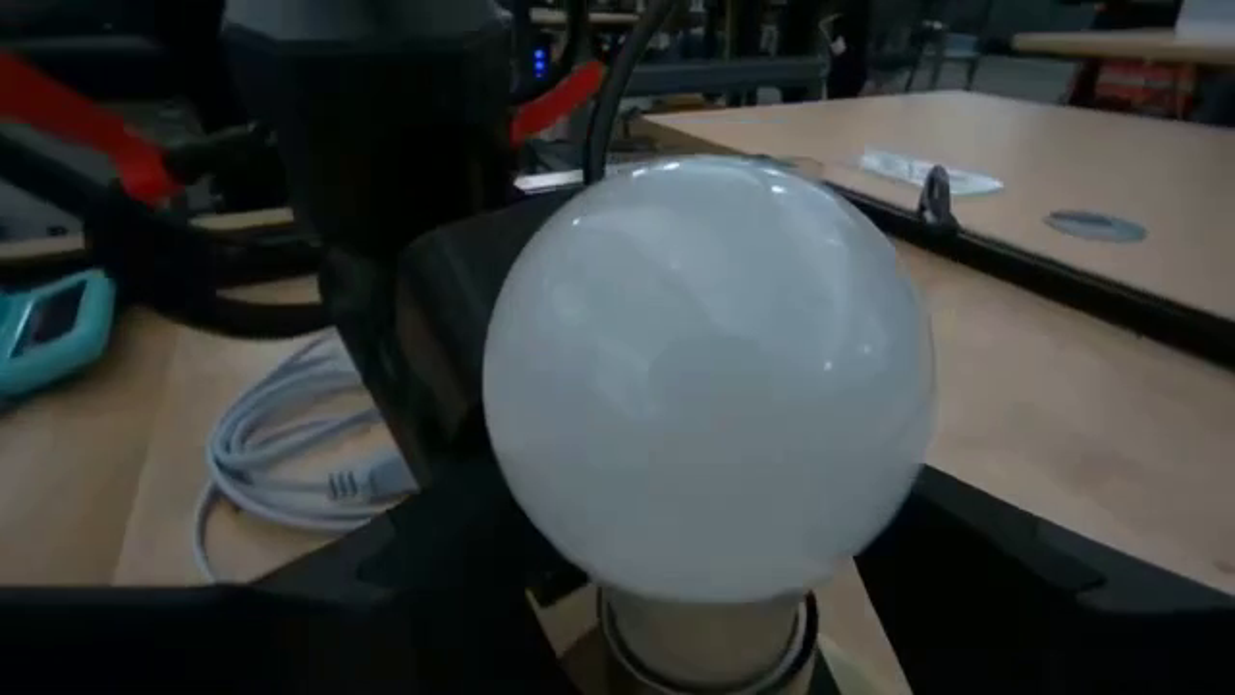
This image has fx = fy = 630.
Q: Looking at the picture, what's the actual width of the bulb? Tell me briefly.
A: 2.1 inches or so.
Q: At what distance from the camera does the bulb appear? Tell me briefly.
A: It's roughly 2.6 inches from the lens.
